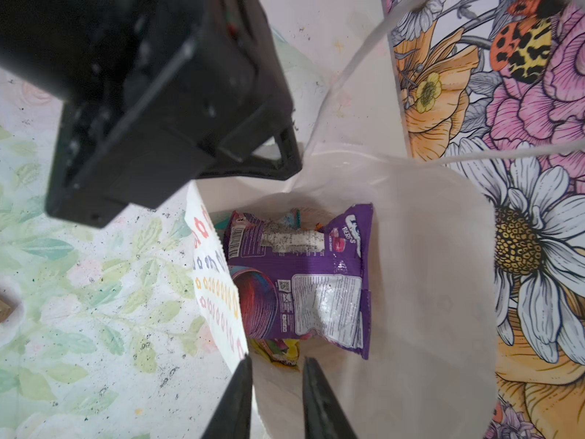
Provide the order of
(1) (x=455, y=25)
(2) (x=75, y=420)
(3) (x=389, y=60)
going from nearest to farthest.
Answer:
(2) (x=75, y=420) < (1) (x=455, y=25) < (3) (x=389, y=60)

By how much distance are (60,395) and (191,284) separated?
19.6 centimetres

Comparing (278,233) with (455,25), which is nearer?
(278,233)

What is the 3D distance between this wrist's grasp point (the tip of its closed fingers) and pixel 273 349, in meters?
0.166

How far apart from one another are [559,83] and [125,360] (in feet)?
2.153

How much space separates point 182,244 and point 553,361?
21.95 inches

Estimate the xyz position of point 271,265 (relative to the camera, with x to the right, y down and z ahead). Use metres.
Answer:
(-0.020, 0.038, 0.215)

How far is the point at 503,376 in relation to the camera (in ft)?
1.401

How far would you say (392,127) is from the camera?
20.54 inches

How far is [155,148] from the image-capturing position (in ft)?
0.174

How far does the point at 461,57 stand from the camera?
448 millimetres

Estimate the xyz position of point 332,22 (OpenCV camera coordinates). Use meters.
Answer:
(0.075, -0.356, 0.500)

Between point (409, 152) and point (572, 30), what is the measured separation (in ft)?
0.803

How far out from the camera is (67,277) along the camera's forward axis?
0.298m

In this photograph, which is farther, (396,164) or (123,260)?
(123,260)

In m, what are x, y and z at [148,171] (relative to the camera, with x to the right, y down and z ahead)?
(-0.035, -0.011, 0.058)

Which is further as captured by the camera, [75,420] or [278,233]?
[75,420]

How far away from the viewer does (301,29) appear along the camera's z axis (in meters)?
0.472

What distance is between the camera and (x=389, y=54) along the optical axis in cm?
54.3

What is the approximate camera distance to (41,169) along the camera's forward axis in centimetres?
30.3

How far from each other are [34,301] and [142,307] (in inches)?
4.86

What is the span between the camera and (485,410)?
0.159 meters

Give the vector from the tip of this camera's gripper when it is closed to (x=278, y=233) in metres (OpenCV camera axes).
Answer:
(-0.007, -0.043, 0.136)

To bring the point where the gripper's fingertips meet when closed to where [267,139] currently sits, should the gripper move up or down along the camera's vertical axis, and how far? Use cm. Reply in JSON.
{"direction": "up", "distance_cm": 7.5}

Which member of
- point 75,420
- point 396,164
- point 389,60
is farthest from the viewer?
point 389,60

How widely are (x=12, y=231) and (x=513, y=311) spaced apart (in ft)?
2.363

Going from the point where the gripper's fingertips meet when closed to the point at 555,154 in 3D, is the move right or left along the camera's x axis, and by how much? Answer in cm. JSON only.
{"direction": "right", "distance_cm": 35.1}
